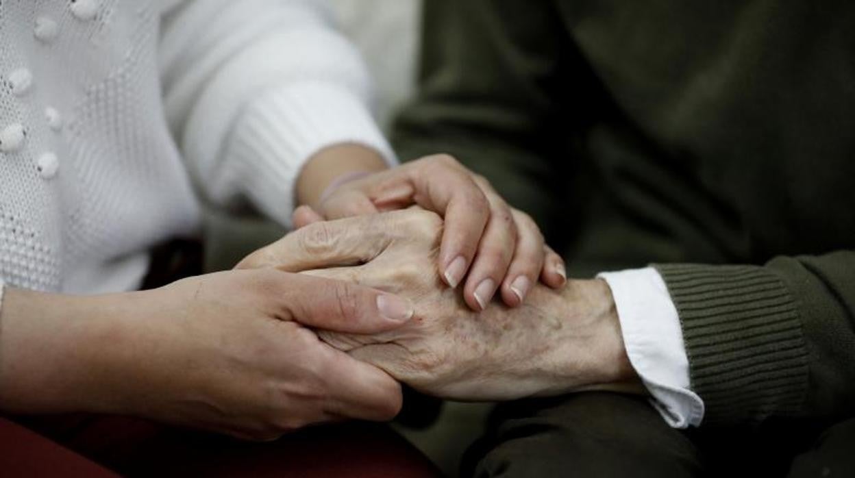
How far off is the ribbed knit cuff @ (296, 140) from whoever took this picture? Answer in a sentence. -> The estimated depth of the ribbed knit cuff @ (296, 140) from the camera is 79.6 cm.
